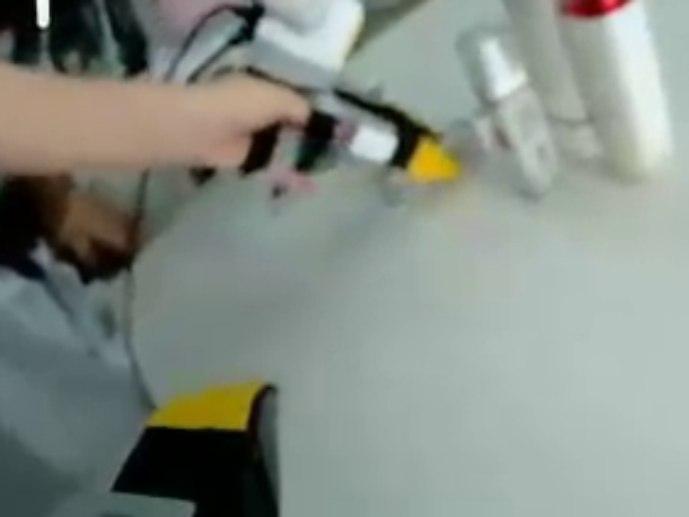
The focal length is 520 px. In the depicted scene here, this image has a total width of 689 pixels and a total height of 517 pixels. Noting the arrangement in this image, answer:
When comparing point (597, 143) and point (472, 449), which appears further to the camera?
point (597, 143)

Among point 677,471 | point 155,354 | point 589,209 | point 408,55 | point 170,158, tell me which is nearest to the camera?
point 677,471

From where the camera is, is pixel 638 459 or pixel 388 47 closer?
pixel 638 459

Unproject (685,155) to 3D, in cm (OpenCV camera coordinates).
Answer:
(21.8, -6.3, 27.8)

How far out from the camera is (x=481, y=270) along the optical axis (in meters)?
0.32

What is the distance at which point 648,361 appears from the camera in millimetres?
213

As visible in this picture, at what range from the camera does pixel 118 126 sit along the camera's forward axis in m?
0.33

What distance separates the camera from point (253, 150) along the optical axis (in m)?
0.38

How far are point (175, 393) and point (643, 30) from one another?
43.3 centimetres

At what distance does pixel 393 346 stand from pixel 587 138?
189mm

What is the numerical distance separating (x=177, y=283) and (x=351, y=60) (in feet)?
1.44

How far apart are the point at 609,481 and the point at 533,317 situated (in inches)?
4.19

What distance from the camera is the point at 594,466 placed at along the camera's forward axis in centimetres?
19.9

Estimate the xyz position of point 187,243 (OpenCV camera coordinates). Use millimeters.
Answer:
(-189, -10, 603)

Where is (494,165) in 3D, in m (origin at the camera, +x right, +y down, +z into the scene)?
(0.116, -0.072, 0.387)

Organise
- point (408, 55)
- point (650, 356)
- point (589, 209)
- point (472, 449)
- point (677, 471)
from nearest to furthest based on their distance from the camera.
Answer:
point (677, 471) < point (650, 356) < point (472, 449) < point (589, 209) < point (408, 55)

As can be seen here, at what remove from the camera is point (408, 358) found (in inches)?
11.98

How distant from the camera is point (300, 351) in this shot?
1.194 ft

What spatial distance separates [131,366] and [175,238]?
193 millimetres

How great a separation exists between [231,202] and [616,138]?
1.484ft

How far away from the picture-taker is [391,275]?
0.36 meters

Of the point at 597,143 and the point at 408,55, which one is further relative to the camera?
the point at 408,55

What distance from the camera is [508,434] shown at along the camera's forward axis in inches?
9.27
